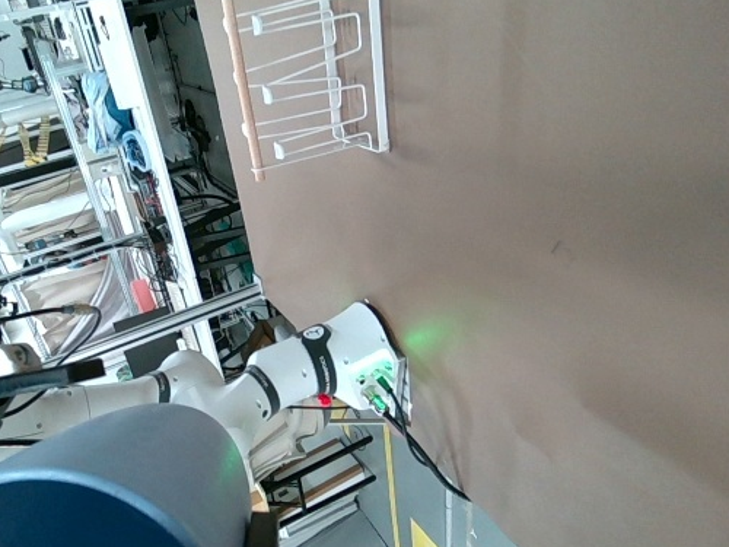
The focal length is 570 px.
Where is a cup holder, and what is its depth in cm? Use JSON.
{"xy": [309, 83], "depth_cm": 92.0}
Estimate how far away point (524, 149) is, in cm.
57.9
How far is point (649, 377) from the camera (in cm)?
53.8
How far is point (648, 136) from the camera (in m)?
0.456
